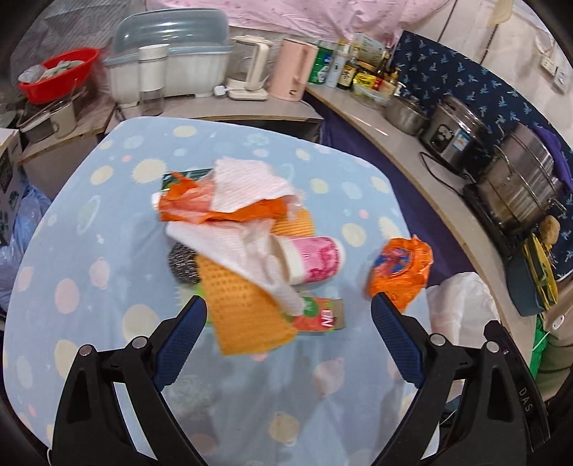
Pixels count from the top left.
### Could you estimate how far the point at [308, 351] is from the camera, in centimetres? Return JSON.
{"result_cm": 22.4}

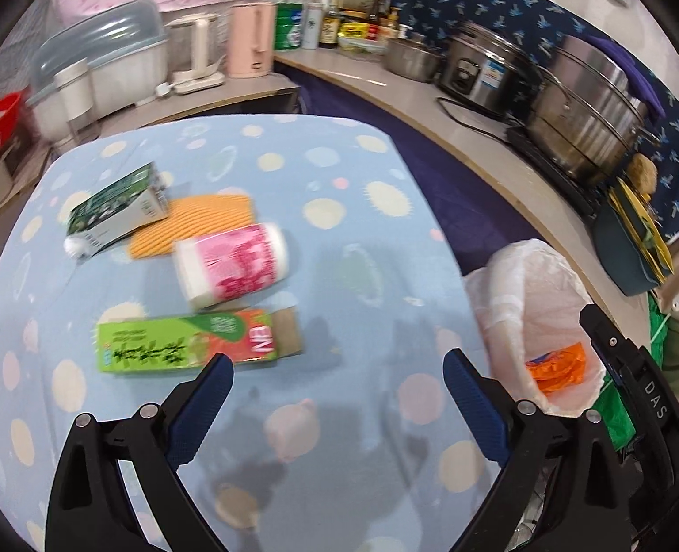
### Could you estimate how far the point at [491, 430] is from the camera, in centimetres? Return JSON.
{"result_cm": 6.5}

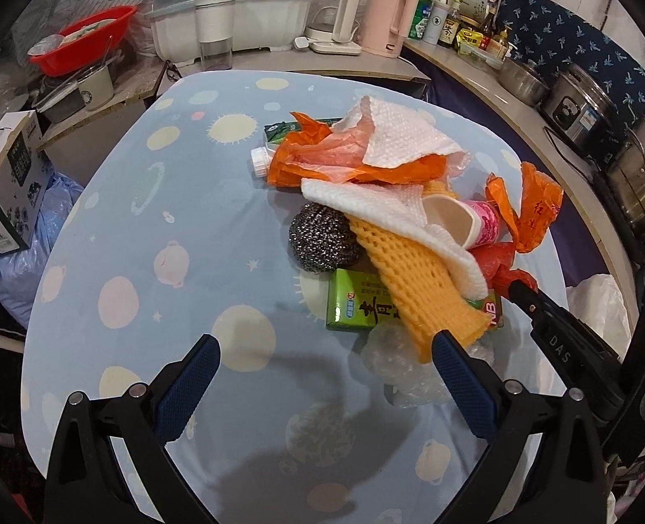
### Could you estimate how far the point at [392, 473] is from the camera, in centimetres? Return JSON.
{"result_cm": 14.7}

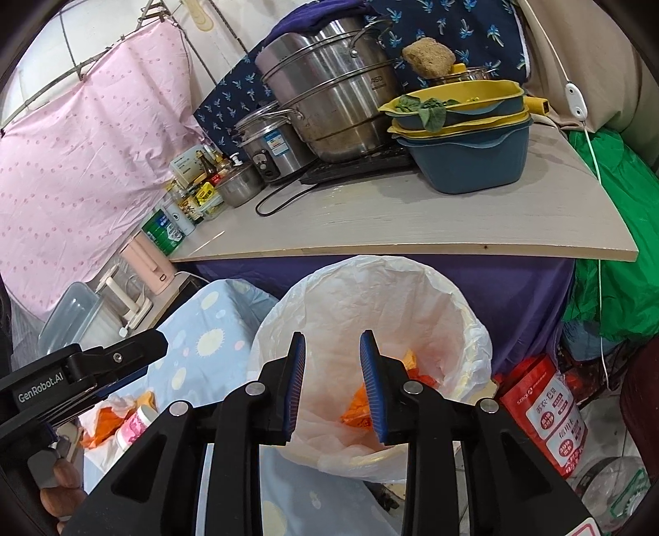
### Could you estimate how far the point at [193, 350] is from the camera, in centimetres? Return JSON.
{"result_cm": 40.8}

